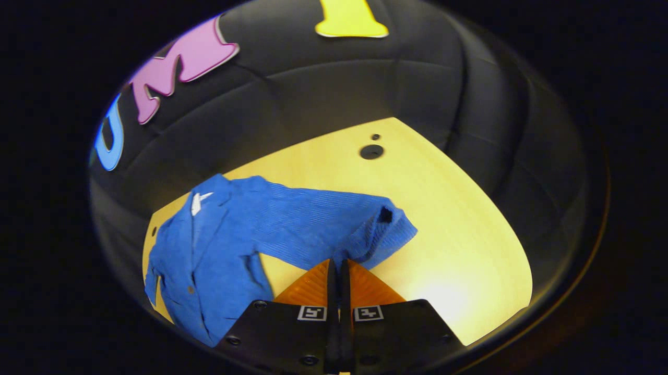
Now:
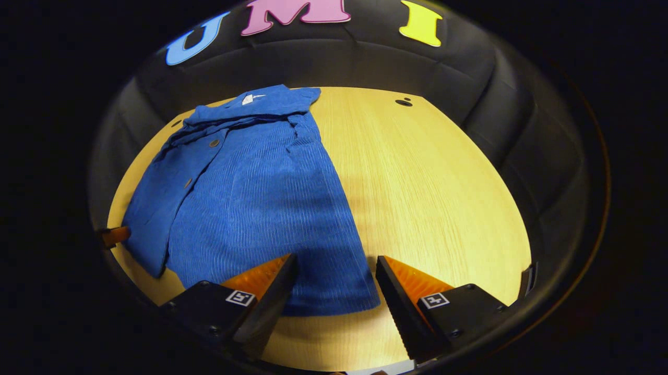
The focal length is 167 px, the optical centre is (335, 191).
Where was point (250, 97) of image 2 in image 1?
[198, 198]
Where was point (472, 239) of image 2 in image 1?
out of view
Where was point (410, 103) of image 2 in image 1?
[387, 146]
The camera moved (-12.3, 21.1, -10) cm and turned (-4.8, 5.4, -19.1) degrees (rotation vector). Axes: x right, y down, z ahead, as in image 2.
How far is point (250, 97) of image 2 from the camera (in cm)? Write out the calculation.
In image 1: (198, 198)
Lens distortion: too large to triangulate
Estimated depth ~ 41.3 cm
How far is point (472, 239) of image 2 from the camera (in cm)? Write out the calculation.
In image 1: out of view, so can't triangulate
Estimated depth ~ 14.9 cm
